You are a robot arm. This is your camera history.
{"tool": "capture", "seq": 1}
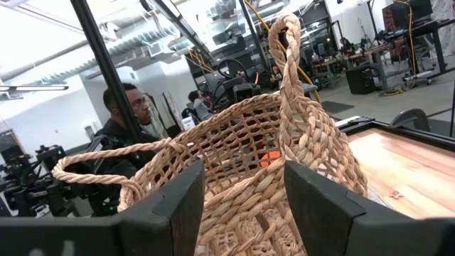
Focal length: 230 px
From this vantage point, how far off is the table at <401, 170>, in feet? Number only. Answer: 1.5
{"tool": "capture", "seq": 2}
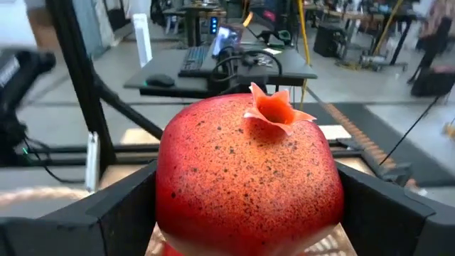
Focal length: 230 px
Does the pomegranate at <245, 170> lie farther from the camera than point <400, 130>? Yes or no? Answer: No
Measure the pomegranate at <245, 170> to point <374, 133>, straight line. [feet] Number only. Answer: 9.0
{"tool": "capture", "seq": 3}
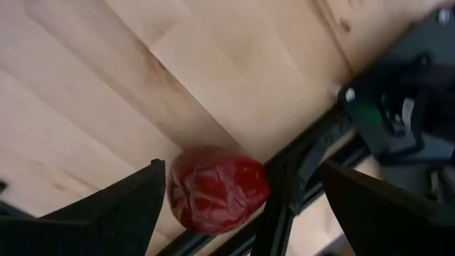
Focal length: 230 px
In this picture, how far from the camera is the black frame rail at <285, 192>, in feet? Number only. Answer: 0.7
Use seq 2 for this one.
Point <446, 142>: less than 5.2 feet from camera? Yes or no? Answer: No
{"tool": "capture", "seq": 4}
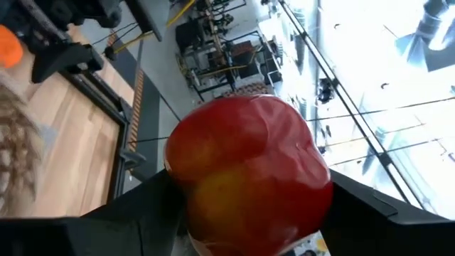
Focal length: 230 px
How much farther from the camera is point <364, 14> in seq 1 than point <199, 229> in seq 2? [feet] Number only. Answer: 14.8
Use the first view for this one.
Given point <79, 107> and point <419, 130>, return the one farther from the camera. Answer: point <79, 107>
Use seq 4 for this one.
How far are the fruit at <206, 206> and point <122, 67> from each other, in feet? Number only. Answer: 8.7
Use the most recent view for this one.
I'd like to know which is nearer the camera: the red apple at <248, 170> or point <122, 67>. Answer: red apple at <248, 170>
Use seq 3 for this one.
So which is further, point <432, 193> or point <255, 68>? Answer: point <432, 193>
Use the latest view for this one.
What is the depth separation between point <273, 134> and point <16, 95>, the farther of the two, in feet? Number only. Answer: 0.3
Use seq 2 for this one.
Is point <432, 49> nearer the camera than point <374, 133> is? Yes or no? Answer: No
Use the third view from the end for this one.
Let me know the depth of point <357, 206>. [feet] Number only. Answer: 0.3
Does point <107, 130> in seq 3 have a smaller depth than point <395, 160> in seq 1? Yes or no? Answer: Yes
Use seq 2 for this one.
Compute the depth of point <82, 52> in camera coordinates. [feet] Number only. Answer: 1.5
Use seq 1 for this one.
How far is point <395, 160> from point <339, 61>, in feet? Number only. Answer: 17.9
